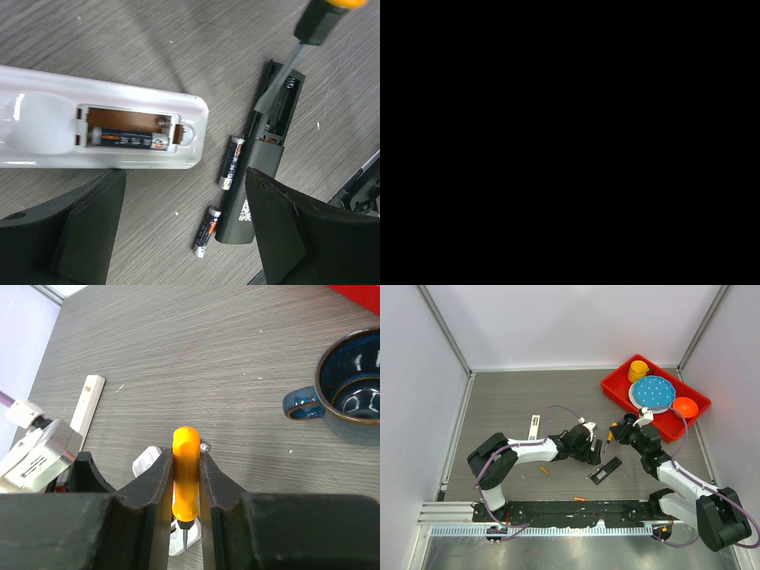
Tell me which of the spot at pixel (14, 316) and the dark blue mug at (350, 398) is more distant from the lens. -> the spot at pixel (14, 316)
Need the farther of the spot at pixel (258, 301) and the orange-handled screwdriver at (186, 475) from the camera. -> the spot at pixel (258, 301)
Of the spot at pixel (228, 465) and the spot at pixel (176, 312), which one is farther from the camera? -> the spot at pixel (176, 312)
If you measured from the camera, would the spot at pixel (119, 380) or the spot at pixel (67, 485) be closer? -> the spot at pixel (67, 485)
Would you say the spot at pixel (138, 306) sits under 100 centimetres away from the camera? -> yep
